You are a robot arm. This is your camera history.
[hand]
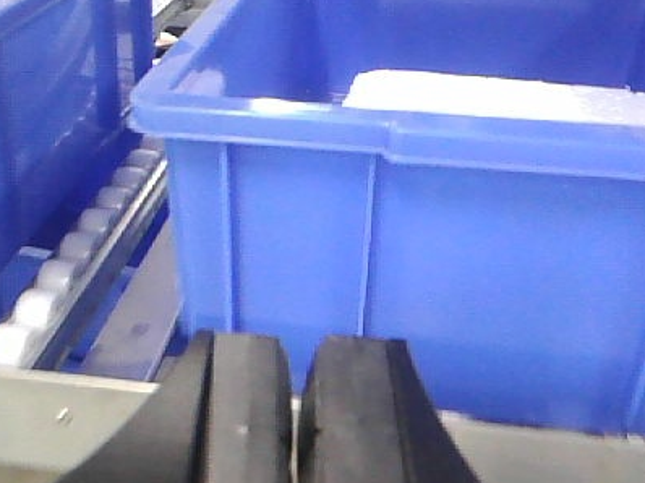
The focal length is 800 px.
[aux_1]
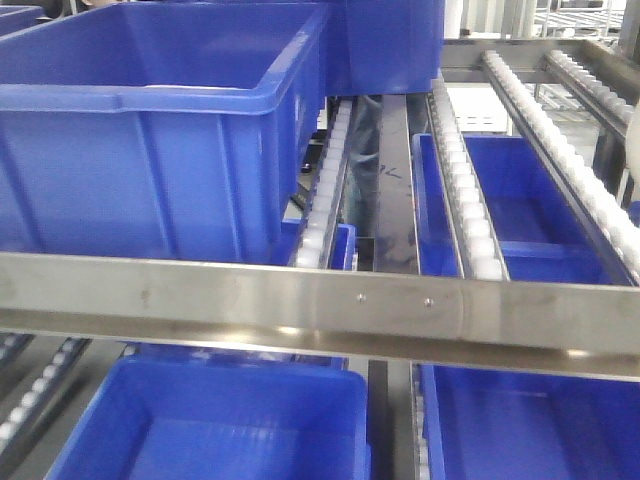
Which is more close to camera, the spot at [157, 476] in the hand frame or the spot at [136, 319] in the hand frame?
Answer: spot at [157, 476] in the hand frame
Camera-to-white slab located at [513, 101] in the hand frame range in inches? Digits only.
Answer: 24.2
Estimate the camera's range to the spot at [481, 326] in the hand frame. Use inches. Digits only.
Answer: 16.0
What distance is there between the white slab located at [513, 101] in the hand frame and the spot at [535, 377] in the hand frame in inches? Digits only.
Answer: 10.5
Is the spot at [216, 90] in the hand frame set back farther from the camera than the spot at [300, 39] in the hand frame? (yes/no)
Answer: No.
